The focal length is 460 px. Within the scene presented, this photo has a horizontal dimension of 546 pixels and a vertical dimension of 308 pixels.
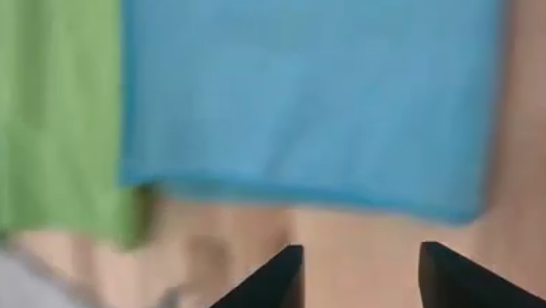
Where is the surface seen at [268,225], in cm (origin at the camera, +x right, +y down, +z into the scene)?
(-0.2, 3.6, 23.0)

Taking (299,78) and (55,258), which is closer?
(299,78)

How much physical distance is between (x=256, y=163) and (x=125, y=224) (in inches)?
4.11

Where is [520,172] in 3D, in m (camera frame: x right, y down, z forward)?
(0.089, 0.006, 0.155)

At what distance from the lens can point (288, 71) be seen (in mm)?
214

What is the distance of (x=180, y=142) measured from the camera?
0.26 meters

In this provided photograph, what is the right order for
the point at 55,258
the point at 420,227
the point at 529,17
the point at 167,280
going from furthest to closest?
1. the point at 55,258
2. the point at 167,280
3. the point at 420,227
4. the point at 529,17

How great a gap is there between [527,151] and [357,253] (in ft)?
0.28

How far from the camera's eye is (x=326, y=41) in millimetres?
201

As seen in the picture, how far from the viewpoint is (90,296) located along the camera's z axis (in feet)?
1.12

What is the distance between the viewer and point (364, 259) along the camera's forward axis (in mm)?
198

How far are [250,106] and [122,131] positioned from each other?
0.299ft

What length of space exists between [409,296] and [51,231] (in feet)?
0.96

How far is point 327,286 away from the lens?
21.1cm

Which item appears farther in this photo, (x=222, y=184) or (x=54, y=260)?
(x=54, y=260)

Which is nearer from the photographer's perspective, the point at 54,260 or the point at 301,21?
the point at 301,21

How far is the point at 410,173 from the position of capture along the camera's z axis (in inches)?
7.12

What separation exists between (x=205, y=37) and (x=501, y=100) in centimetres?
14.9

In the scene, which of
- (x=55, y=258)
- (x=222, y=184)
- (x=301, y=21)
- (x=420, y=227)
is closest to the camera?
(x=420, y=227)

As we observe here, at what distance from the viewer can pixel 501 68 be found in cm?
15.7

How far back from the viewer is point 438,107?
6.75 inches

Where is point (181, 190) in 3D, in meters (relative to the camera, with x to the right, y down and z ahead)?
(-0.052, 0.021, 0.269)

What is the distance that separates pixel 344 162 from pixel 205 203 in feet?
0.30
